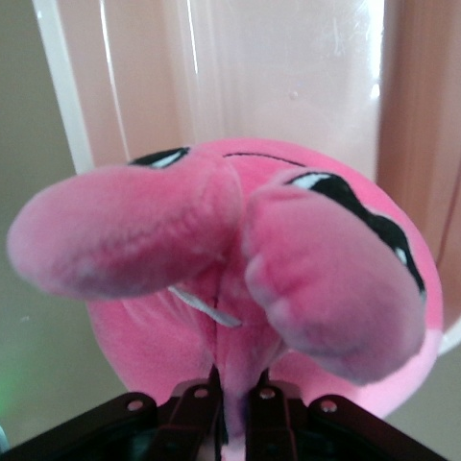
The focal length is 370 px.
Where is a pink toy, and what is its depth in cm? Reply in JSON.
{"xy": [236, 254], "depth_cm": 11.9}
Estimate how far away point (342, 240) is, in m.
0.106
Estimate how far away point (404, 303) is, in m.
0.101
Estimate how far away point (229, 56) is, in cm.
30.8
